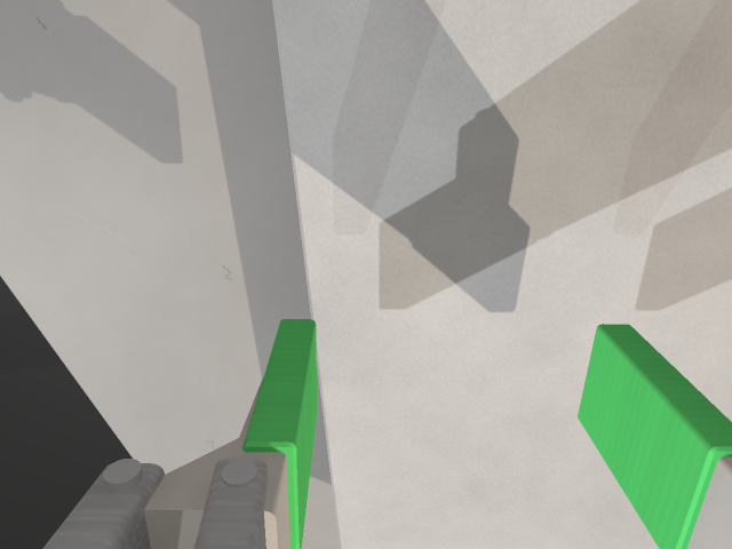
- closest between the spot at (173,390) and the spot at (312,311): The spot at (312,311)
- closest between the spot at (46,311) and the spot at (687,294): The spot at (687,294)
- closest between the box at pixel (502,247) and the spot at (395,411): The box at pixel (502,247)
